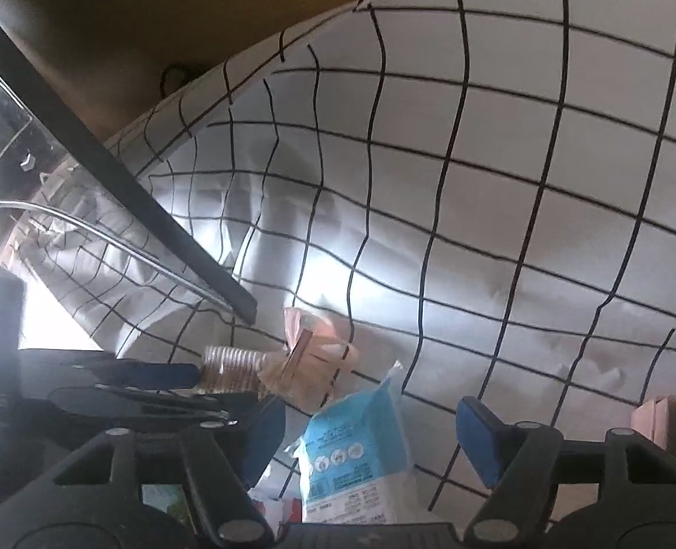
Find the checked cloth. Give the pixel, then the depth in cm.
(537,202), 17.7 cm

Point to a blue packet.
(357,451)

